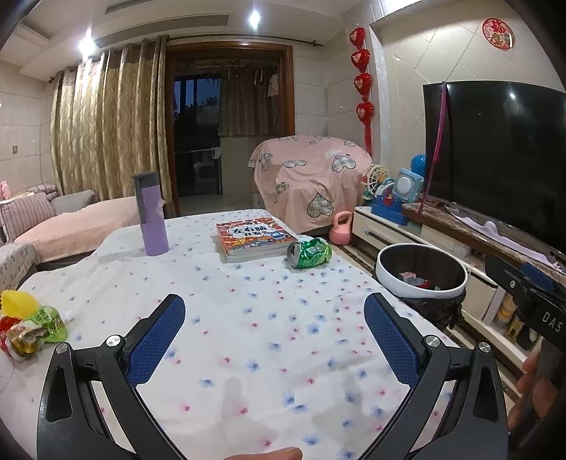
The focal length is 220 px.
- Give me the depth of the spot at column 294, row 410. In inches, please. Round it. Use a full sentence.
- The distance from the camera to the spot at column 294, row 410 is 6 inches.
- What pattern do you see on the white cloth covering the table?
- It is dotted with small blue and pink flower-like marks.
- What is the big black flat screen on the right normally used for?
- It is normally used for watching programmes and videos.
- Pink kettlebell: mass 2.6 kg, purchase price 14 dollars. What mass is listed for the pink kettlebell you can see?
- 2.6 kg
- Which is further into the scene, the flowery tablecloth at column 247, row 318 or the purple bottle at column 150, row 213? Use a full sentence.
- Out of the flowery tablecloth at column 247, row 318 and the purple bottle at column 150, row 213, the one further from the camera is the purple bottle.
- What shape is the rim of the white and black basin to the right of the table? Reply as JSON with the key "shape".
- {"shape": "round"}
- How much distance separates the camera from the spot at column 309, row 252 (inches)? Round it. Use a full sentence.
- The spot at column 309, row 252 appears at a camera distance of 17 inches.
